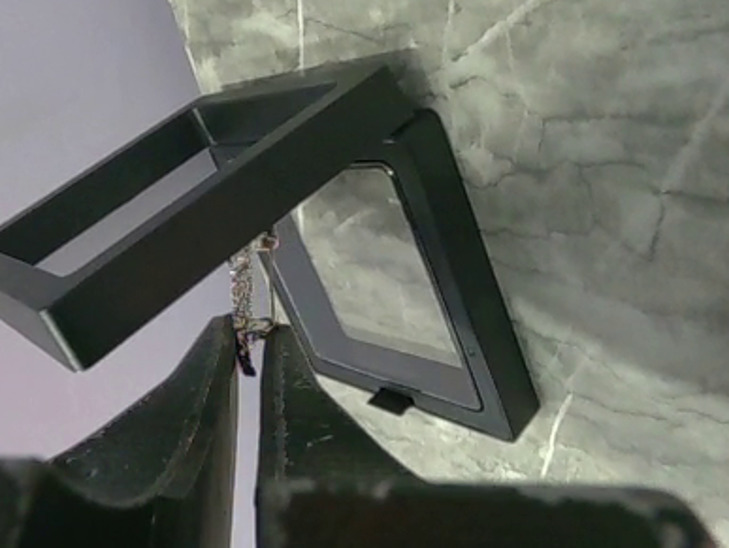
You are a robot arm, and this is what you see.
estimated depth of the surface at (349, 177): 6.2 in
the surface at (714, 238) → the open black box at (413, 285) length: 2.7 in
